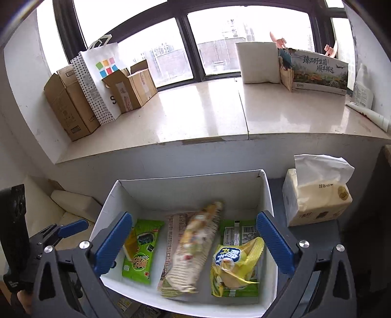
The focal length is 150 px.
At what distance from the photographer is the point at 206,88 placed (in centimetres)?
56.5

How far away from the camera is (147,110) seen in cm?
55.1

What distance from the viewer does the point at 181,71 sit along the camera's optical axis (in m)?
0.694

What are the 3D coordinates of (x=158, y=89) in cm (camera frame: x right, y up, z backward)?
(-19.5, 45.0, -75.7)

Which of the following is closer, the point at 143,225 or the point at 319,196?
the point at 319,196

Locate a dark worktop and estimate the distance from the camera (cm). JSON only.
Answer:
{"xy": [278, 186], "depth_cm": 31.7}

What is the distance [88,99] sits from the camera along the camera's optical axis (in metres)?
0.535

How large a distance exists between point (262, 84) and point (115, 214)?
63.1cm

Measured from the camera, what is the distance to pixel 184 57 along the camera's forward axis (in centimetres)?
63.0

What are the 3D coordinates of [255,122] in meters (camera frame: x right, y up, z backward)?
(0.137, 0.100, -0.296)

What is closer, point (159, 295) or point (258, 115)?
point (159, 295)

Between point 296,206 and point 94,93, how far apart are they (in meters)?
0.806

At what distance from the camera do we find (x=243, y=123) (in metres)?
0.305

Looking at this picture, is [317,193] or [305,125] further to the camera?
[305,125]

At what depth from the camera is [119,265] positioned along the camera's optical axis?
0.251 m

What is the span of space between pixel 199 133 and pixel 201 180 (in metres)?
0.119

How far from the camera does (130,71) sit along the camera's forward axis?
0.680 meters

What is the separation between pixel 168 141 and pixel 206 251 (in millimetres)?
240
